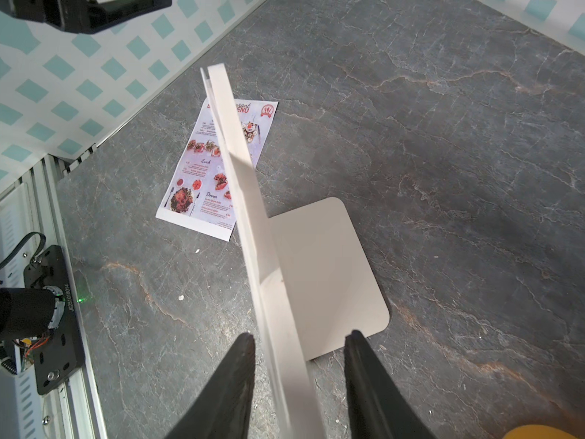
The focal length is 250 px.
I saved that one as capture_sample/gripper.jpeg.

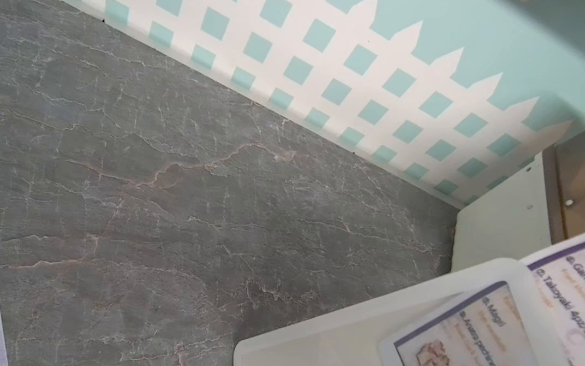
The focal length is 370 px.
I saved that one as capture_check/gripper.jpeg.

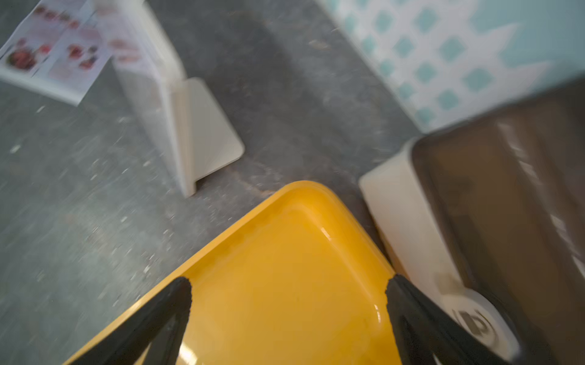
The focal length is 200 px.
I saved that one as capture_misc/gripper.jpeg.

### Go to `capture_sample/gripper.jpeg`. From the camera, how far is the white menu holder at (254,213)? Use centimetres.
Approximately 9.6 centimeters.

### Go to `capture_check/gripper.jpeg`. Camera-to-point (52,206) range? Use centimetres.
Close to 28.4 centimeters.

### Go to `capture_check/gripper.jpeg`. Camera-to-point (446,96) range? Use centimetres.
About 52.5 centimeters.

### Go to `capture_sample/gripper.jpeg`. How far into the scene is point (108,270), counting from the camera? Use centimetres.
That's 38.6 centimeters.

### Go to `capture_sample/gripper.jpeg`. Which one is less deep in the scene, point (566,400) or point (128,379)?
Point (566,400) is in front.

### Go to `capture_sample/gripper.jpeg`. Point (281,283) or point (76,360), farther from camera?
My answer is point (76,360).

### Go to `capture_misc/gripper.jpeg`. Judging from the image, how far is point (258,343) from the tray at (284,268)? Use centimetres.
Around 9.3 centimeters.

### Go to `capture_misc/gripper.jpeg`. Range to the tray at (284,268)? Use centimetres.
The depth is 29.6 centimeters.

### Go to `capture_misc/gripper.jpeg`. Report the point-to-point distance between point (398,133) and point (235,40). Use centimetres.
They're about 34.3 centimeters apart.

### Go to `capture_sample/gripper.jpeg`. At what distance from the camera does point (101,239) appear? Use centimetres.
About 40.8 centimeters.

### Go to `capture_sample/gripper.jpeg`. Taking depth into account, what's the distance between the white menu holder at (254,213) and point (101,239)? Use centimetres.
Best guess: 43.0 centimeters.

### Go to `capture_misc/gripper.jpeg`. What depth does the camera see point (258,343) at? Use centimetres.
It's 26.9 centimeters away.

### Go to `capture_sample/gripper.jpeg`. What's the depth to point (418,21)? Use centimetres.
About 34.3 centimeters.

